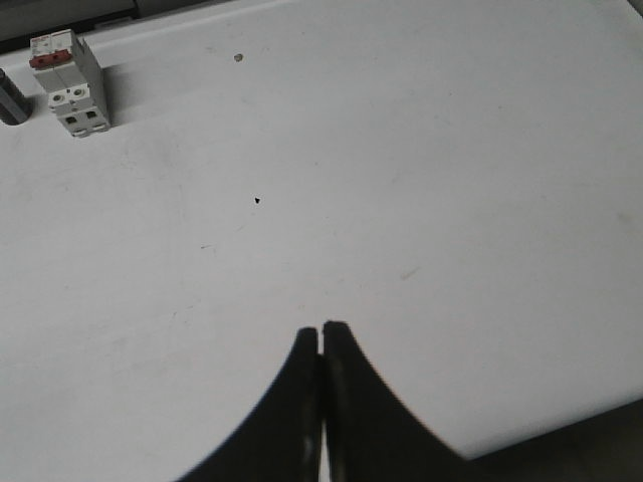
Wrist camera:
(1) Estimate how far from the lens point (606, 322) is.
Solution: 343 mm
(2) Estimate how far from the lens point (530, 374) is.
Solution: 330 mm
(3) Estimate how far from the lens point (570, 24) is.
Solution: 481 mm
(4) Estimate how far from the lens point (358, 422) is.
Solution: 74 mm
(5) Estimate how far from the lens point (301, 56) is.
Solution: 483 mm
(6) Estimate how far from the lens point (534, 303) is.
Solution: 353 mm
